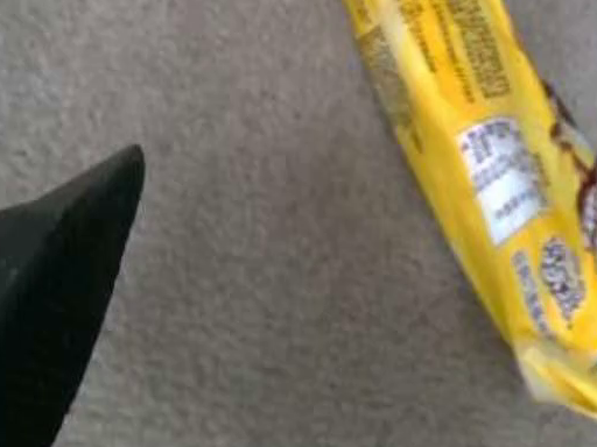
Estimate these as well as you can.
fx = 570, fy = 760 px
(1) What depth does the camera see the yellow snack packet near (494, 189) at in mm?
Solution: about 188 mm
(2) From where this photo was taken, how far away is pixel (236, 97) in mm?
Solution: about 182 mm
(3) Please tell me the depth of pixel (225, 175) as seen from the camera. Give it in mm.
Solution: about 179 mm
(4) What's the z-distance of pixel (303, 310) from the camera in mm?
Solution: about 181 mm
